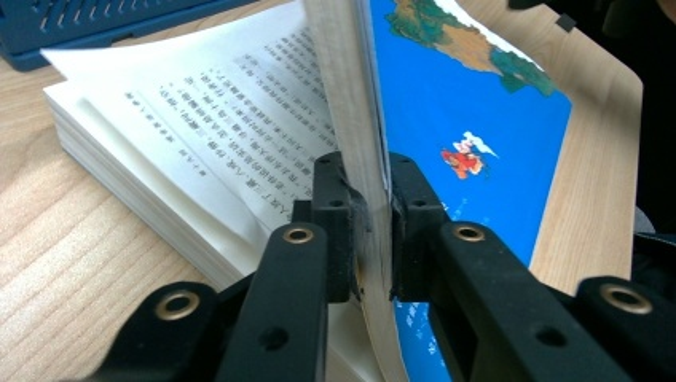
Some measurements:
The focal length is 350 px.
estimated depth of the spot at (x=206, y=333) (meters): 0.052
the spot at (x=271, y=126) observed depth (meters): 0.128
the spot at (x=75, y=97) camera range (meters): 0.119
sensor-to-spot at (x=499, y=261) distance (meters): 0.062
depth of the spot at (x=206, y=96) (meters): 0.131
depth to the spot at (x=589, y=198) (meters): 0.241
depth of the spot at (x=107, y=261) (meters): 0.121
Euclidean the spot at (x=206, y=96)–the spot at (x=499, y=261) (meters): 0.116
